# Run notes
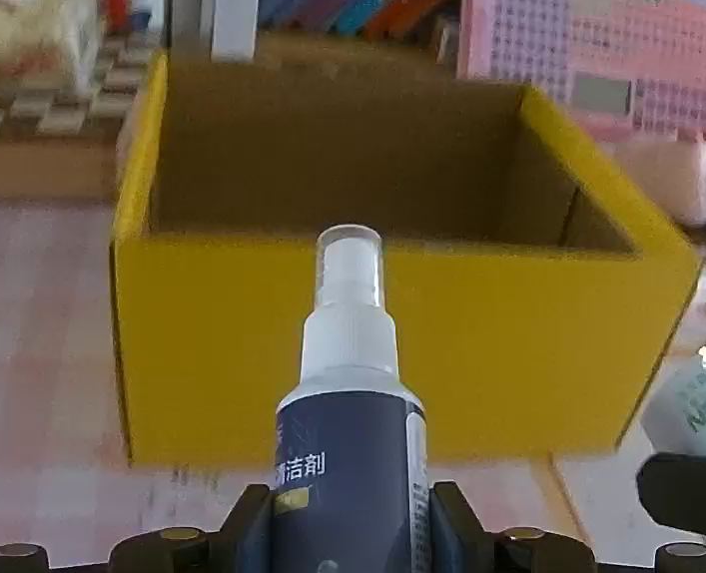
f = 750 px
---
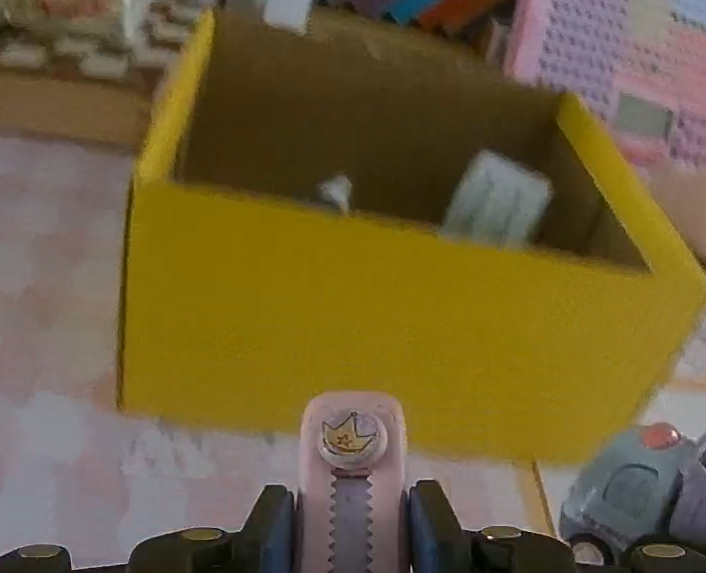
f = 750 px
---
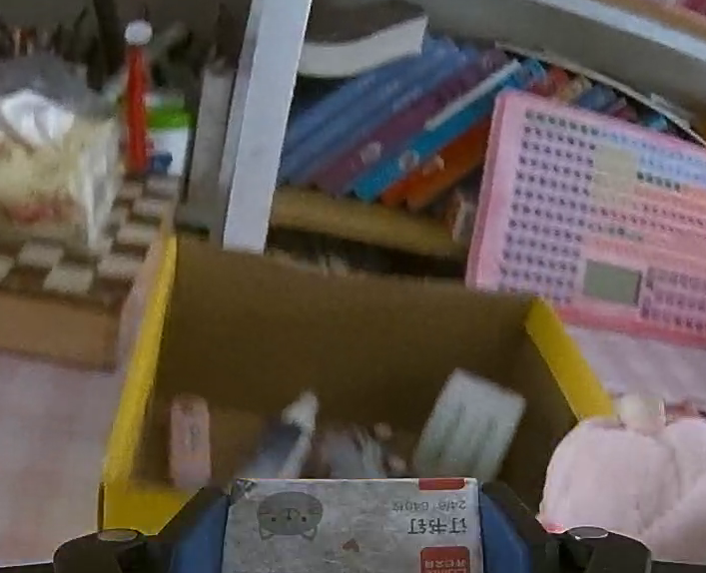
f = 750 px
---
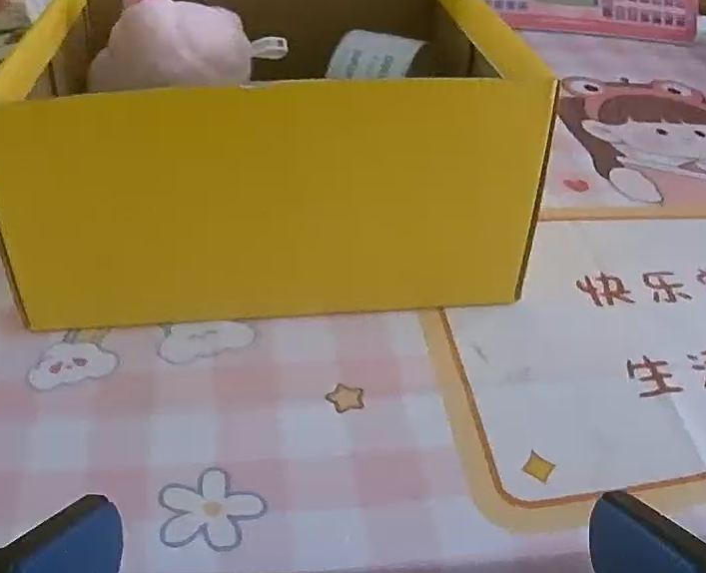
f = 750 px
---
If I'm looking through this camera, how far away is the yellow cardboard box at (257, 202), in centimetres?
The depth is 30.4 cm.

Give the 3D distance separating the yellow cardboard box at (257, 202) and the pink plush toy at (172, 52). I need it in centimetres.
The distance is about 12.6 cm.

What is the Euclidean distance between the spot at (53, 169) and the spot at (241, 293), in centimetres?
They're about 10.1 cm apart.

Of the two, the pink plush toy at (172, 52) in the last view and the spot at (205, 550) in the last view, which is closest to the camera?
The spot at (205, 550) in the last view is nearer the lens.

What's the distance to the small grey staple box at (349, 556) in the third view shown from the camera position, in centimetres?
12.5 cm, roughly.

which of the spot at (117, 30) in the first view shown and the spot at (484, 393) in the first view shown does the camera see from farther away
The spot at (117, 30) in the first view shown is further away.

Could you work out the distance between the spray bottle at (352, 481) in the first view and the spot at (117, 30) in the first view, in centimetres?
Somewhere around 63.6 cm.

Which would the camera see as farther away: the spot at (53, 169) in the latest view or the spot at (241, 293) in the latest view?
The spot at (241, 293) in the latest view, I'd say.

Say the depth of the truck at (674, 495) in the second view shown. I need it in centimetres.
I'd estimate 17.4 cm.

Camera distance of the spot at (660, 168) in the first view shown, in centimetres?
Estimated at 56.3 cm.

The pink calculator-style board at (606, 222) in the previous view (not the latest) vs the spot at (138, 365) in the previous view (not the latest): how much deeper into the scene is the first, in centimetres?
My estimate is 42.3 cm.

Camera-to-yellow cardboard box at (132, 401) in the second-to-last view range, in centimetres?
Around 28.5 cm.

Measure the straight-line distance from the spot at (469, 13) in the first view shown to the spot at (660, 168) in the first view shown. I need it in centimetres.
~24.6 cm

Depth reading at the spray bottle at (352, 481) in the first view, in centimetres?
Roughly 13.3 cm from the viewpoint.

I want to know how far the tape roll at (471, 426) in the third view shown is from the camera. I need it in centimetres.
About 39.7 cm from the camera.

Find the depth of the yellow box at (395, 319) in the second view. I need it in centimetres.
Estimated at 28.8 cm.

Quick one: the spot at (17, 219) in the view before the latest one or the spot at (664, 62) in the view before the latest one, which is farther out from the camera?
The spot at (664, 62) in the view before the latest one is more distant.

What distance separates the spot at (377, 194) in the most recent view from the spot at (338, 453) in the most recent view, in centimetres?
Best guess: 10.7 cm.

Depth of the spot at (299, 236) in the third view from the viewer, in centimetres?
Maybe 78.1 cm.

